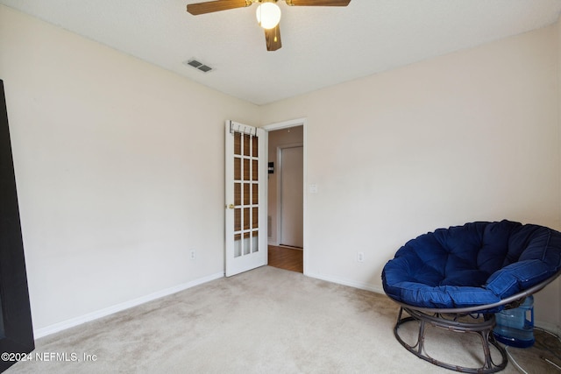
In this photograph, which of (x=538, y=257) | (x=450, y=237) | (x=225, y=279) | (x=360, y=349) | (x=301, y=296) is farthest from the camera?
(x=225, y=279)

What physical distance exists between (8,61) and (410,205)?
3674 millimetres

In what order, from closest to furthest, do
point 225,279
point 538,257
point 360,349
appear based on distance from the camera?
point 538,257
point 360,349
point 225,279

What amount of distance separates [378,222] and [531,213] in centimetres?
129

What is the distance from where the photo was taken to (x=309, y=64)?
2775mm

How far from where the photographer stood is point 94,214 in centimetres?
235

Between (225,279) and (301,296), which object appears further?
(225,279)

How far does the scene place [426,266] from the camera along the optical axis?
7.47 feet

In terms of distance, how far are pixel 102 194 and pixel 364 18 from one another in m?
2.69

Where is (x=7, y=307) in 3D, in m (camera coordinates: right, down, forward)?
(-1.84, 0.82, 1.76)

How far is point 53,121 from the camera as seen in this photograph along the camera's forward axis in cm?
214

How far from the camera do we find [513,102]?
2.29m

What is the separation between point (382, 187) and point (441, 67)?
1.32m

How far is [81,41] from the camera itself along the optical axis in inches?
90.0

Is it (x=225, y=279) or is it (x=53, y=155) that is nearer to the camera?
(x=53, y=155)

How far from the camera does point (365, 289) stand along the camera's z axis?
120 inches

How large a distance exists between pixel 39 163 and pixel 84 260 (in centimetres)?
88

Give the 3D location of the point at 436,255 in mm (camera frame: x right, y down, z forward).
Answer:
(1379, 603, 2305)

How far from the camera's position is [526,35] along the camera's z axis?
2.24 meters

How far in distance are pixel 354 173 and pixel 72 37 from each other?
3.05 meters

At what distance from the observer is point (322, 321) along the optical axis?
7.52 ft

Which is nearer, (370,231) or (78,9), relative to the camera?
(78,9)

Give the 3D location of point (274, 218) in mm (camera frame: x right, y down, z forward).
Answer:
(-120, 666, 5523)
